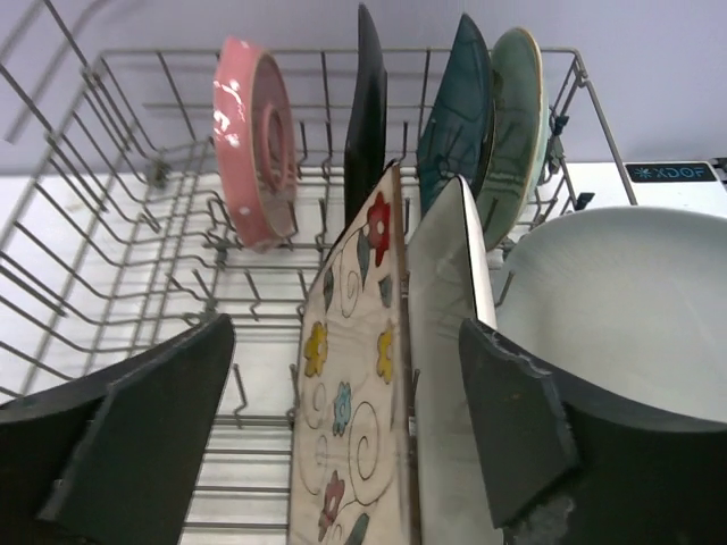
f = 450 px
Query: how far do the fingers have to go forward to get to the cream floral plate at 347,386
Result: 4 cm
Query: how far do the fingers have to go forward to get to the dark square plate at 366,108
Result: 20 cm
Query: how far do the fingers have to go forward to get to the pink dotted plate at 252,148
Result: 21 cm
Query: how far do the fingers have to go forward to get to the white oval plate at 619,301
Result: 9 cm
Query: To get my fingers lined up with the pink dotted plate at 252,148, which way and how far do I move sideways?
Result: left 8 cm
Query: How far should you strafe to line up with the white oval plate at 619,301?
Result: right 17 cm
